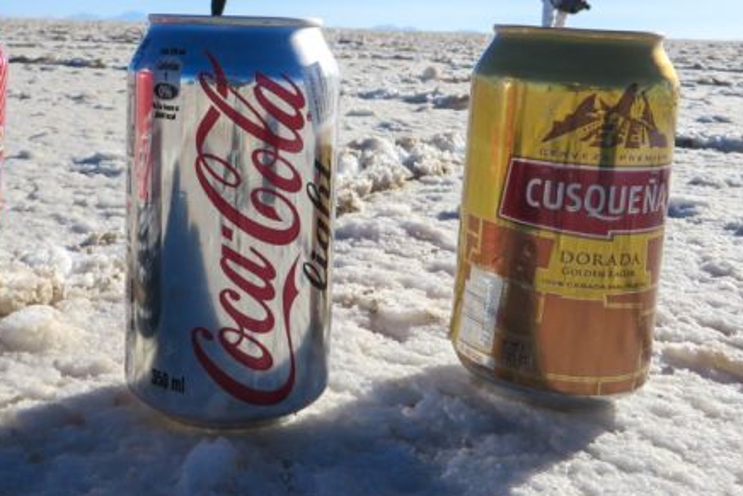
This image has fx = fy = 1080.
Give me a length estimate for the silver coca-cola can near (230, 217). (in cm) ~12.1 cm.
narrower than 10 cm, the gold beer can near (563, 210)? Yes.
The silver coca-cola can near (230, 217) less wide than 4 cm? No.
